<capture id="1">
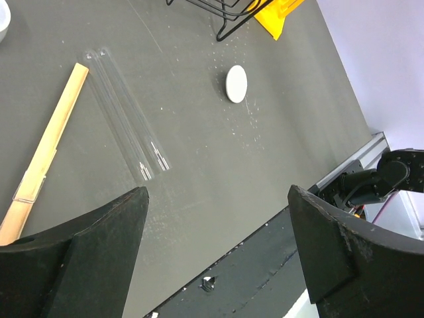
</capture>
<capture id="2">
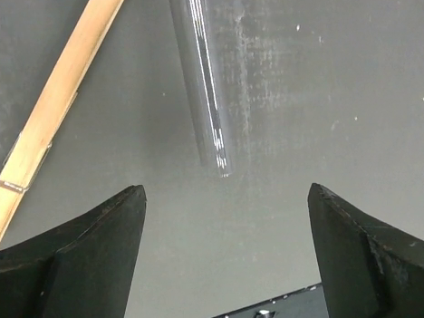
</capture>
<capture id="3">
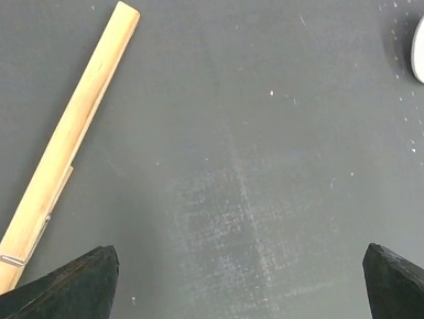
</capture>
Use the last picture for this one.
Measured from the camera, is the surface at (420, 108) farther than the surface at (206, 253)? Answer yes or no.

Yes

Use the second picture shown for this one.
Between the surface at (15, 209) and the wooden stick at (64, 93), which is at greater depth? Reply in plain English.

The surface at (15, 209) lies farther out.

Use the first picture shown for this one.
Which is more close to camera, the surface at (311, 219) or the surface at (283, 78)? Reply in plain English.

That's the surface at (311, 219).

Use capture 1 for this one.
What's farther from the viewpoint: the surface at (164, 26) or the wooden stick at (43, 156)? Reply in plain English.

The surface at (164, 26) is the more distant one.

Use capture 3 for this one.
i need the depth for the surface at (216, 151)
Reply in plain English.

The camera is 9.7 in from the surface at (216, 151).

